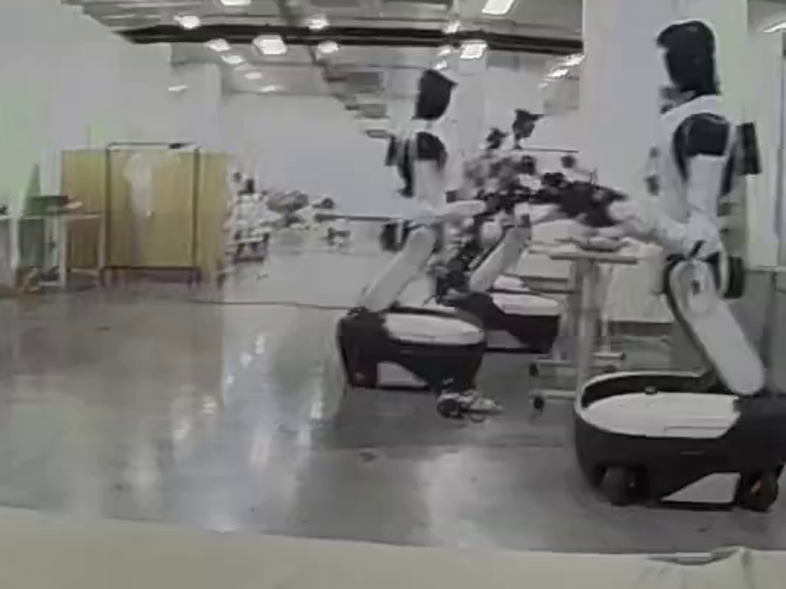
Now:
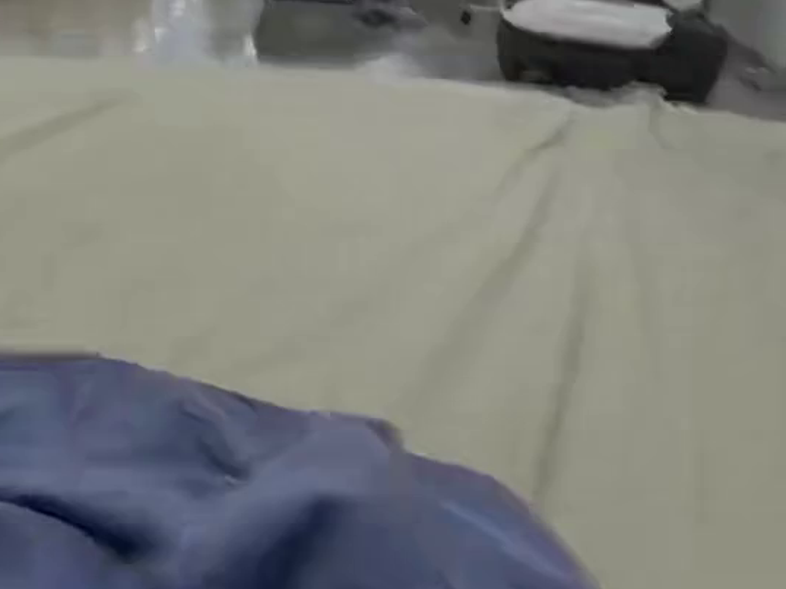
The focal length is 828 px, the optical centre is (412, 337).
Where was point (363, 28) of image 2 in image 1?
[441, 418]
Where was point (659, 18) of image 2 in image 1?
[728, 407]
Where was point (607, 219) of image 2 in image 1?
out of view
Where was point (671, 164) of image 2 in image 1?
out of view
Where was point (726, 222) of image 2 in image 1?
out of view
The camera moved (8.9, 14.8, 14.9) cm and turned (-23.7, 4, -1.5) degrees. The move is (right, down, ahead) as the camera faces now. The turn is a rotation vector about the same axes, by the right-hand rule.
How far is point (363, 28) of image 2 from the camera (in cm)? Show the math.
In image 1: (441, 418)
Lens distortion: too large to triangulate
Estimated depth ≈ 329.6 cm
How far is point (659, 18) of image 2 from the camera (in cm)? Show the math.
In image 1: (728, 407)
Lens distortion: too large to triangulate
Estimated depth ≈ 228.5 cm
